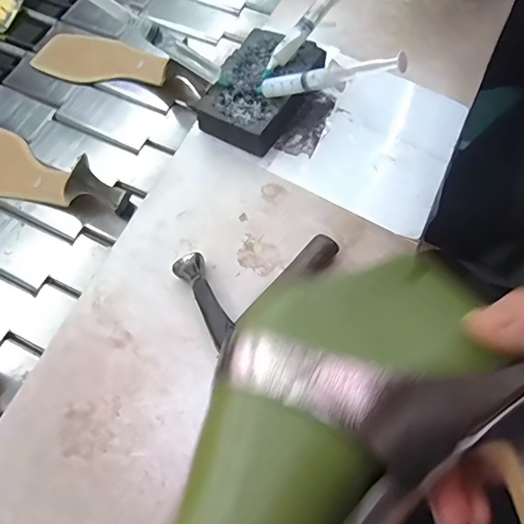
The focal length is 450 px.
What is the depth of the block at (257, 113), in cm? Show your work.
Opposite edges: (309, 40), (242, 149)
Physical span ~ 13.0 cm
Span in pixels = sqrt((309 - 242)**2 + (149 - 40)**2) = 128 px
Depth = focal length * physical span / span in pixels = 450 * 13.0 / 128 = 45.7 cm
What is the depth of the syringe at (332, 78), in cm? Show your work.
Opposite edges: (257, 91), (407, 62)
Physical span ~ 13.1 cm
Span in pixels = sqrt((407 - 257)**2 + (91 - 62)**2) = 153 px
Depth = focal length * physical span / span in pixels = 450 * 13.1 / 153 = 38.5 cm
